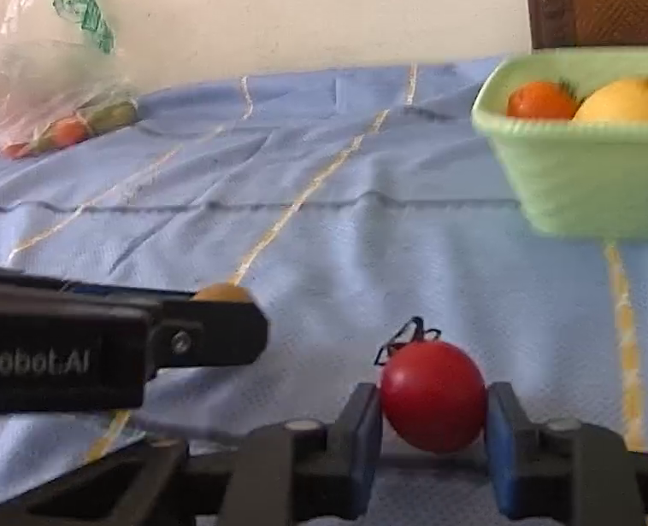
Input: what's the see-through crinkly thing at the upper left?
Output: a clear plastic bag
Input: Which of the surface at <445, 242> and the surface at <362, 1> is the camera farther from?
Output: surface at <362, 1>
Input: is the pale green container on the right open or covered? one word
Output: open
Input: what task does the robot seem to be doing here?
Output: It seems to be picking up a red tomato from the table.
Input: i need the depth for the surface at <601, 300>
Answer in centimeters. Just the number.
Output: 20.6
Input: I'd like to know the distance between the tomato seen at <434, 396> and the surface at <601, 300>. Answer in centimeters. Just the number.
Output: 10.4
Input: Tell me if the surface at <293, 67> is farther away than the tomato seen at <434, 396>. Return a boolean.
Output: true
